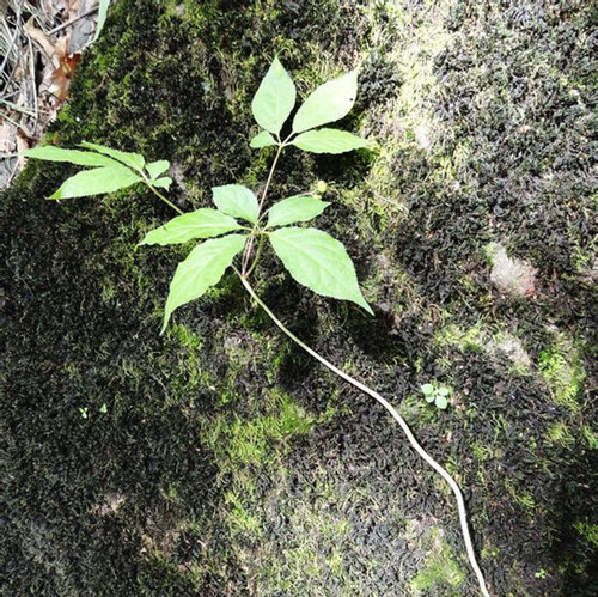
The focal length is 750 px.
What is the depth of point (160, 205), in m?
0.571
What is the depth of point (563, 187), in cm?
48.9
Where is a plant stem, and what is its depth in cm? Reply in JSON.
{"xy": [260, 213], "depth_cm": 55.1}
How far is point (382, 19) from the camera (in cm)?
54.0
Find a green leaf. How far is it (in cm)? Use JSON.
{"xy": [191, 227], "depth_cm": 48.5}
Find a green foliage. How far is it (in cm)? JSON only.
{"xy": [242, 201], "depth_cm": 49.8}
